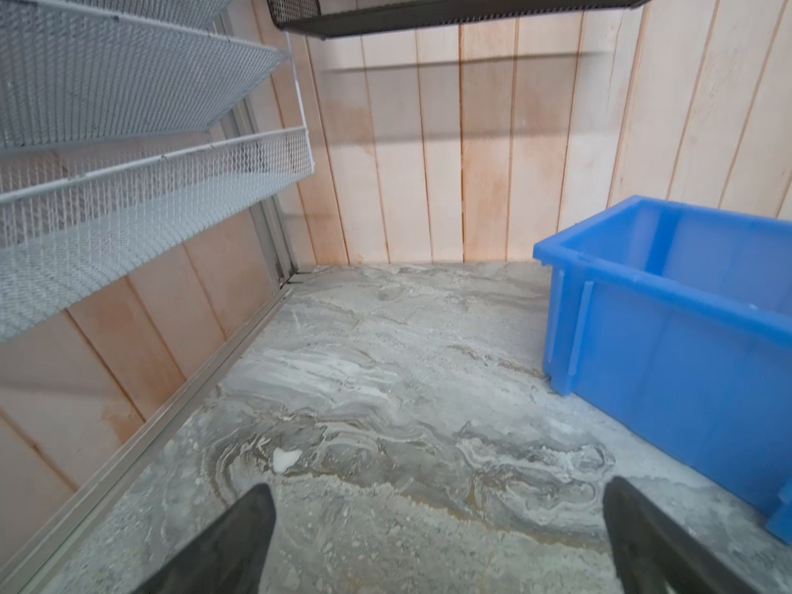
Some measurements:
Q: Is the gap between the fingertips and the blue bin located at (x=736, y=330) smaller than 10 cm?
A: no
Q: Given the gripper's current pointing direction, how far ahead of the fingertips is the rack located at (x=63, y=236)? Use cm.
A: 9.2 cm
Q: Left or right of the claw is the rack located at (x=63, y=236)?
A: left
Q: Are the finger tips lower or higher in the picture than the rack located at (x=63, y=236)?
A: lower
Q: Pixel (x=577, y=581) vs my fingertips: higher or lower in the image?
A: lower
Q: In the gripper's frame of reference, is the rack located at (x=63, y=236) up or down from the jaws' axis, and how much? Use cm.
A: up 4.5 cm
